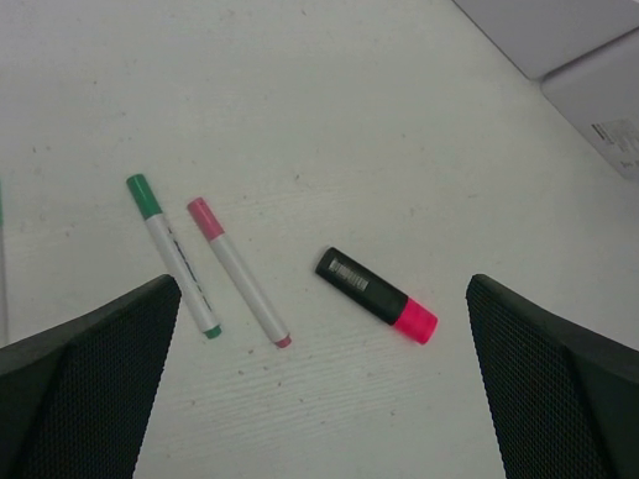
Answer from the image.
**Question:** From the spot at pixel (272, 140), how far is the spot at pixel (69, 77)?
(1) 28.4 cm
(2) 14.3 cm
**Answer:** (2)

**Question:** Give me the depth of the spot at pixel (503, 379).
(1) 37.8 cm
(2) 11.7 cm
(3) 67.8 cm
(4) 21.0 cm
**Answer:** (2)

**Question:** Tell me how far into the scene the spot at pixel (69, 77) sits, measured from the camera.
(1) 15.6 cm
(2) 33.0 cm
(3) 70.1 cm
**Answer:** (2)

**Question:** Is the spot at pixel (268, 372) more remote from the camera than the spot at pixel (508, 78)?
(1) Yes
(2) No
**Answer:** (2)

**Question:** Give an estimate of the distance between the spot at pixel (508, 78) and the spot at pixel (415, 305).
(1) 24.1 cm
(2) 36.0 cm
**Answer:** (1)

